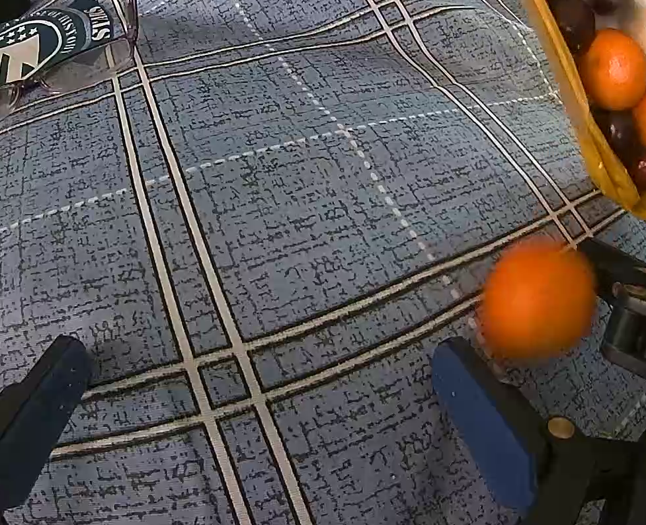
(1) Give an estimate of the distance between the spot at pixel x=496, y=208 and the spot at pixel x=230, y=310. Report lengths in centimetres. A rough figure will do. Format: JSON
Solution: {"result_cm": 11}
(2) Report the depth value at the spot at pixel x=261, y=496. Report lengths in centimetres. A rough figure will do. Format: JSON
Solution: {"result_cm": 10}
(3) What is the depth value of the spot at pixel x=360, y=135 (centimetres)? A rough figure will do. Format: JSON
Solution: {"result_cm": 17}
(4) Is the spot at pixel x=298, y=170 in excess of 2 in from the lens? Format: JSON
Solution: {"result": true}
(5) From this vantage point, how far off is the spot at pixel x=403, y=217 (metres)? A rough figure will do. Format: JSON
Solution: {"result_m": 0.15}
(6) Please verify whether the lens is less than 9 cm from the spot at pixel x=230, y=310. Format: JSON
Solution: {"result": false}
